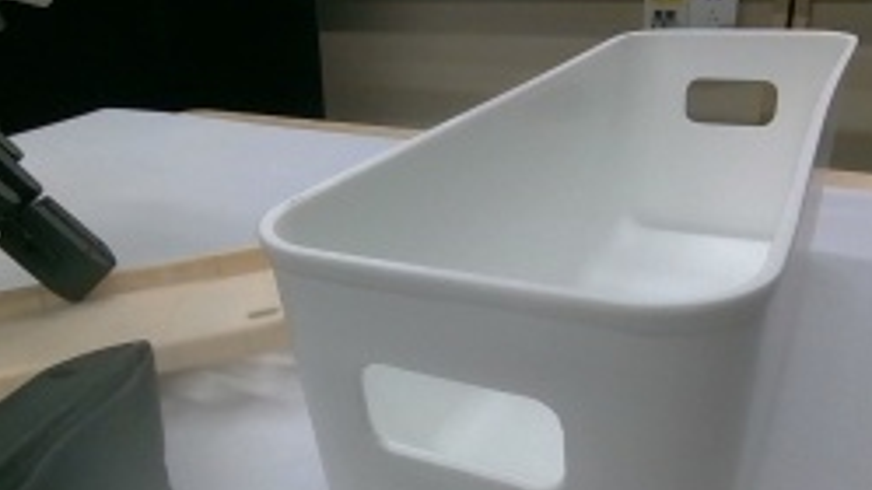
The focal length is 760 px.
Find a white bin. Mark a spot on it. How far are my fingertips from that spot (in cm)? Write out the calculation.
Where the fingertips would meet: pixel (518, 361), depth ≈ 11.2 cm
White bin: pixel (569, 348), depth ≈ 11.8 cm
Forward = object depth − fingertip depth = 11.8 − 11.2 = 0.6 cm
Right of the fingertips ≈ 0.8 cm
Down from the fingertips ≈ -0.2 cm
Distance = √(forward² + right² + down²) = √(0.6² + 0.8² + (-0.2)²) = 1.0 cm
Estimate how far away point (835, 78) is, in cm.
23.6
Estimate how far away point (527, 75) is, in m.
1.627
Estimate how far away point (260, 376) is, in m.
0.281
